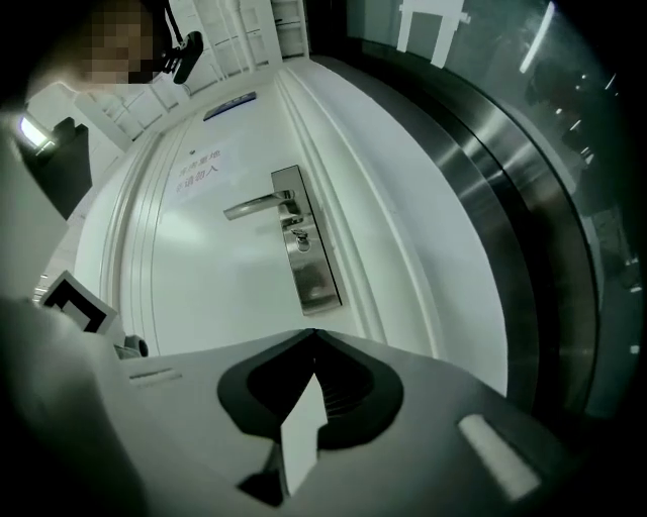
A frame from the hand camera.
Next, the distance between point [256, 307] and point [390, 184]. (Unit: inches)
14.1 inches
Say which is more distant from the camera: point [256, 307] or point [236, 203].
point [236, 203]
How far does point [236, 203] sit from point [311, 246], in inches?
9.0 inches
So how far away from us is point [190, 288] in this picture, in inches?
11.4 inches
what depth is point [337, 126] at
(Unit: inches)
12.1 inches
